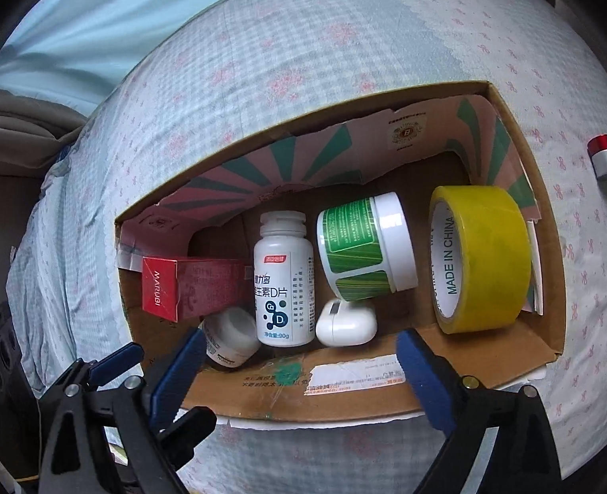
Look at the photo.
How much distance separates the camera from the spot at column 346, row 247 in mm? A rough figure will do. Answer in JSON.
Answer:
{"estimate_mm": 143}
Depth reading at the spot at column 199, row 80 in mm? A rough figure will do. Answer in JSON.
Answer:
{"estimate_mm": 284}
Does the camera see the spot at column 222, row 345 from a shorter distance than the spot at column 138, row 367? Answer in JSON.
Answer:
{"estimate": true}
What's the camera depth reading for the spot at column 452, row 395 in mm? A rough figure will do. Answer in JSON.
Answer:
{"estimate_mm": 61}
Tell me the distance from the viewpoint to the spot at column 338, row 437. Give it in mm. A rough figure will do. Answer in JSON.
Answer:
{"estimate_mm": 196}
